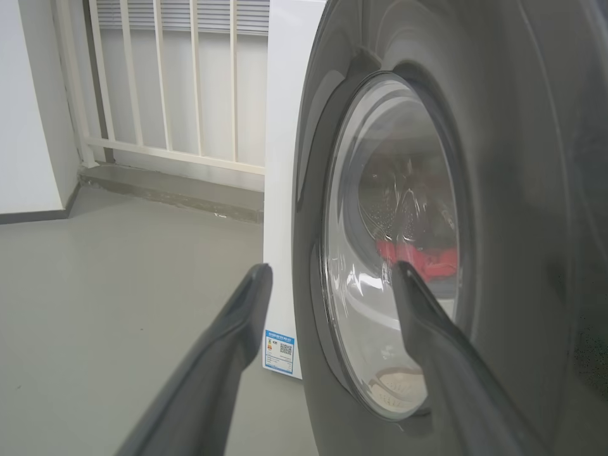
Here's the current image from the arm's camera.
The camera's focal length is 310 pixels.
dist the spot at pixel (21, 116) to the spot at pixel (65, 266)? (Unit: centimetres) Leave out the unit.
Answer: 59.5
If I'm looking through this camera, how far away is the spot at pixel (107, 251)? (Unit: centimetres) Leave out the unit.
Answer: 116.6
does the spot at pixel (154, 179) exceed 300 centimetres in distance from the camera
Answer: No.
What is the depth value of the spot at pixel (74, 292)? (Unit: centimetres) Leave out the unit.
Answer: 94.7
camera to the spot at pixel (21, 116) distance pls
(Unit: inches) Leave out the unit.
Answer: 45.5
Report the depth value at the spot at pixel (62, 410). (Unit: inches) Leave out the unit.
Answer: 24.1
